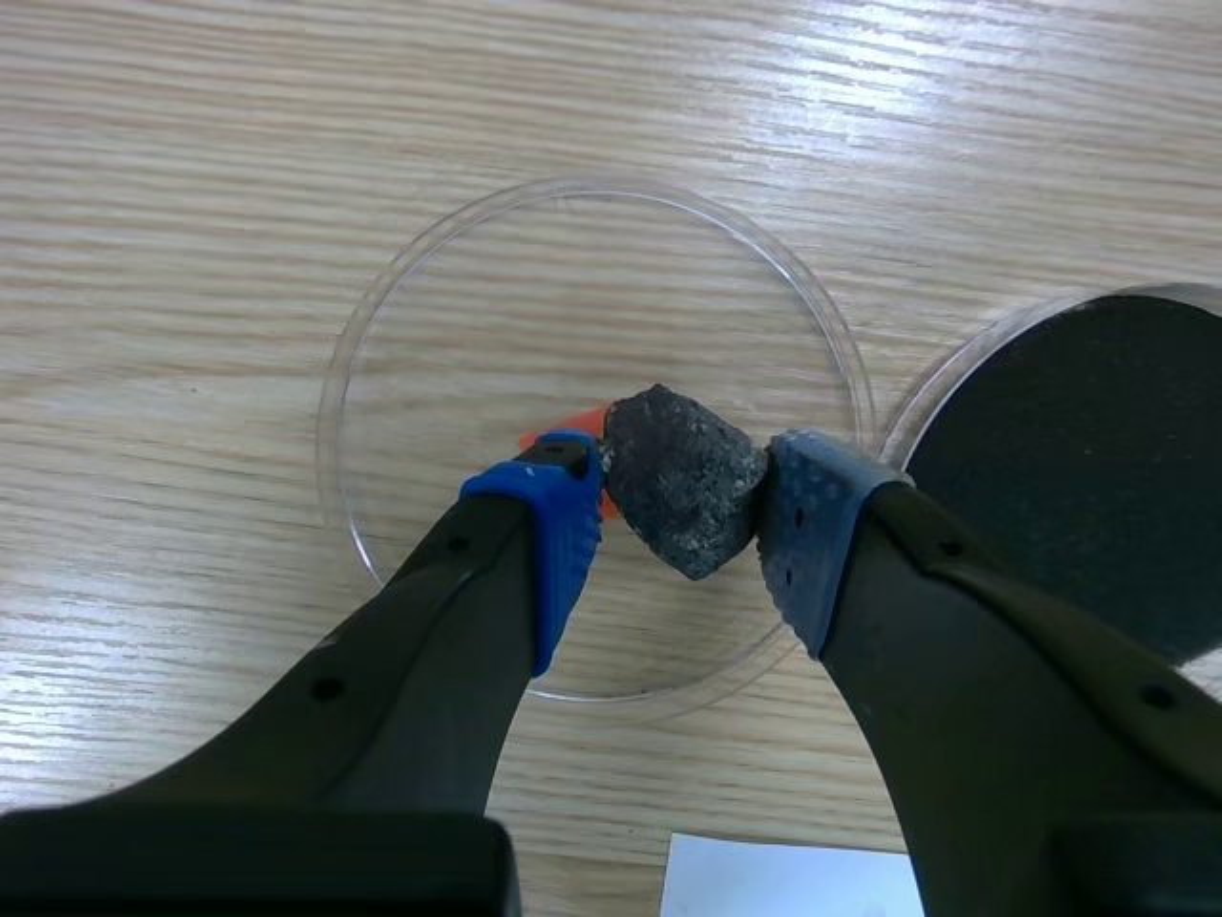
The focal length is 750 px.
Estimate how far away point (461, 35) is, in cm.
12.7
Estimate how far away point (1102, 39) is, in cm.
12.9
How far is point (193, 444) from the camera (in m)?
0.136
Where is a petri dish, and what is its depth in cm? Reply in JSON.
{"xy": [558, 297], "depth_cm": 13.4}
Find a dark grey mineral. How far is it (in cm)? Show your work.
Location: (684, 472)
Edges: (606, 432), (752, 529)
Apparent size = √((752 - 606)² + (529 - 432)²) = 175 px
Physical size ≈ 3.3 cm
Depth = focal length × physical size / apparent size = 750 × 3.3 / 175 = 14.1 cm
